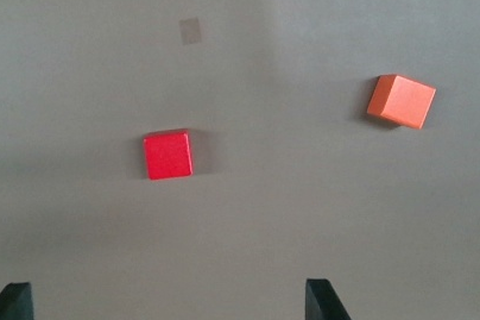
<question>Please report the distance between the lens and the red block at (166,149). [centimetres] Round it.</question>
<answer>52</answer>
<question>Relative to my fingertips, how far to the side is the red block at (166,149), in centimetres? Round it. Count right as positive.</question>
<answer>-3</answer>
